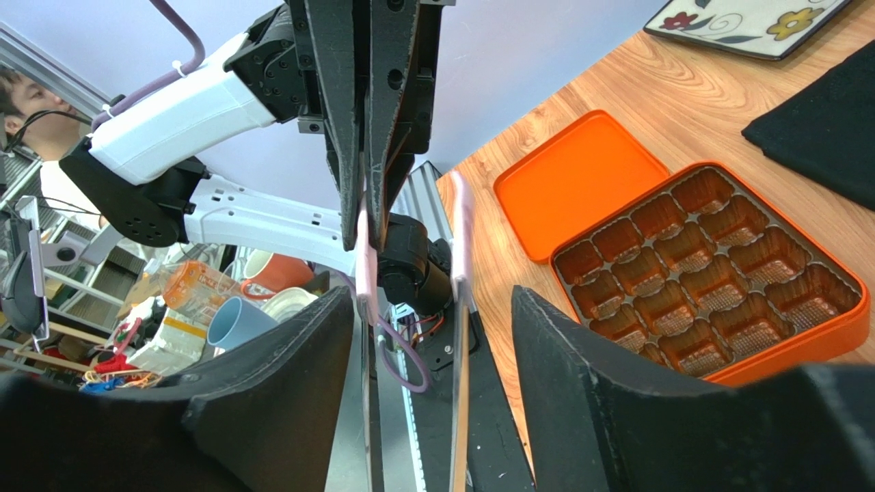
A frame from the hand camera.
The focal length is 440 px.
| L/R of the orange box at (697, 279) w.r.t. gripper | right |
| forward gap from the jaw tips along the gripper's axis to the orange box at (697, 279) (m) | 0.136 |
